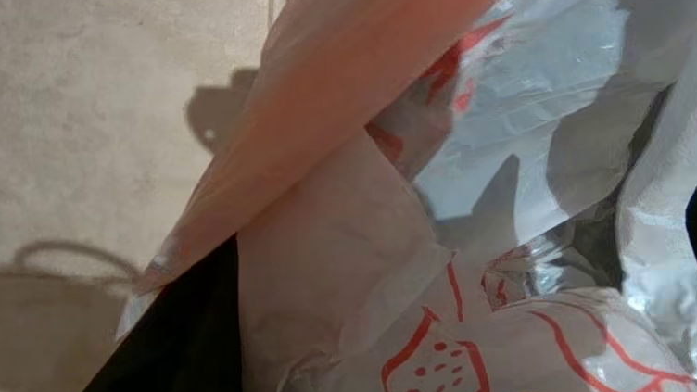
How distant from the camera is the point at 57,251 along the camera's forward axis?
1.382 feet

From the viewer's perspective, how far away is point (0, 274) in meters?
0.42

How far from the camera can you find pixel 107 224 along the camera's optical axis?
0.42 metres

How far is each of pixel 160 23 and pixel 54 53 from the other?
0.07 metres

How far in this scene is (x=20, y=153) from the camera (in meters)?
0.42

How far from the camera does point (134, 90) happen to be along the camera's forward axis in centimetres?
41.2

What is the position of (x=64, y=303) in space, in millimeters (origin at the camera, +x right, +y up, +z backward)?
(-187, -73, -423)

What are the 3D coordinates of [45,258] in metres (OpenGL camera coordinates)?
(-0.197, -0.042, -0.421)

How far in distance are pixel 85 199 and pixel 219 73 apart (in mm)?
120

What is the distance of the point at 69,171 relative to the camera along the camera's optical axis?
41.8 cm

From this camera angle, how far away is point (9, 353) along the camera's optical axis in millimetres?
426

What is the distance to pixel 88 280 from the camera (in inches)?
16.63

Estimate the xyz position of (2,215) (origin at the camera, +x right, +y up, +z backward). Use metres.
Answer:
(-0.221, -0.014, -0.420)

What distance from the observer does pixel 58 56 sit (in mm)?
411

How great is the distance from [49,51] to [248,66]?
4.80 inches
